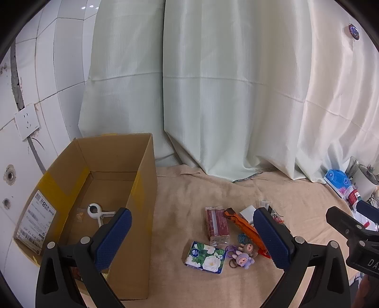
1. The surface at x=262, y=169 farther than the surface at x=200, y=223 by, in millimeters?
Behind the surface at x=200, y=223, at a greater camera distance, sits the surface at x=262, y=169, by 143 mm.
2. How far off is the dark red packet located at x=217, y=225 from the white round holder located at x=95, y=210, in millimeters?
The 3D distance between the white round holder located at x=95, y=210 and the dark red packet located at x=217, y=225 comes to 318 mm.
3. So how far is the orange utility knife located at x=246, y=228 from the open cardboard box located at x=142, y=189, in millimeters?
A string stretched from the orange utility knife located at x=246, y=228 to the open cardboard box located at x=142, y=189 would measure 230 mm.
4. How far is the floral tissue pack located at x=205, y=257 from me, looking through this camera, in millimeters?
By my estimate, the floral tissue pack located at x=205, y=257 is 240 mm from the camera.
5. Guess how far the dark red packet located at x=217, y=225 is from the lens. Answer in millimeters.
The distance from the camera to the dark red packet located at x=217, y=225 is 291 mm.
6. Camera distance of the orange utility knife located at x=246, y=228, in millimeters?
Along the camera's viewing axis, the orange utility knife located at x=246, y=228 is 280 mm out.
7. What's the range from the camera to the open cardboard box located at x=142, y=189, in millimeters?
From the viewpoint of this photo, the open cardboard box located at x=142, y=189 is 239 mm away.
8. Need the camera-distance difference: the surface at x=296, y=214 minus the surface at x=197, y=260. Answer in millimeters.
The extra depth of the surface at x=296, y=214 over the surface at x=197, y=260 is 100 mm.
